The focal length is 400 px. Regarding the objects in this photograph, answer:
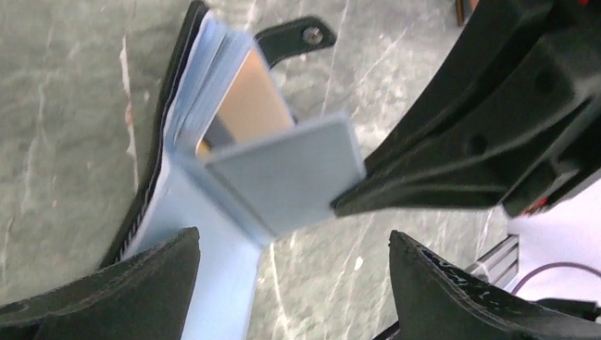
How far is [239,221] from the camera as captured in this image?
19.1 cm

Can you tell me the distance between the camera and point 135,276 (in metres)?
0.096

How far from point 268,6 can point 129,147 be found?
116 millimetres

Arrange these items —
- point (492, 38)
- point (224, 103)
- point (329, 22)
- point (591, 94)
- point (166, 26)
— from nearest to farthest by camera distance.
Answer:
point (591, 94) → point (492, 38) → point (224, 103) → point (166, 26) → point (329, 22)

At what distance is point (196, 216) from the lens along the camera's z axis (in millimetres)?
163

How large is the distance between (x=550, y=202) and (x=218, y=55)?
157 millimetres

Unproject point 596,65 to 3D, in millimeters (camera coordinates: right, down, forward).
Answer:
(82, -29, 109)

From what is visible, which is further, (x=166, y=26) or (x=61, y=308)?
(x=166, y=26)

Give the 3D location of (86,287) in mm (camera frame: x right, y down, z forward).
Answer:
(-48, 26, 89)

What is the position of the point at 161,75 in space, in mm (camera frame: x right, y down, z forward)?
(-64, -43, 186)

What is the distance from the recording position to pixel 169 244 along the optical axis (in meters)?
0.122

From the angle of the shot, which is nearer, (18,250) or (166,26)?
(18,250)

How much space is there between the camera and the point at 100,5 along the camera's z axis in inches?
6.55

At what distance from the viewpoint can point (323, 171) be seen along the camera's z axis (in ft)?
0.573

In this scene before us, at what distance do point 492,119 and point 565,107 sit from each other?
25mm

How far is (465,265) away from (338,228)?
28.2cm

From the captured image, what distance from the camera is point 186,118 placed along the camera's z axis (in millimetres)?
157

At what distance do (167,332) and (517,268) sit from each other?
0.710m

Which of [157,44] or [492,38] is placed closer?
[492,38]

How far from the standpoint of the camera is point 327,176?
0.585 ft

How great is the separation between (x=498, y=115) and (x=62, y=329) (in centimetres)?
13.4

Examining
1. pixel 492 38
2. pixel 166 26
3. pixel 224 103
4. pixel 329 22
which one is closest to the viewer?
pixel 492 38

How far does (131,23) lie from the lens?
0.578ft
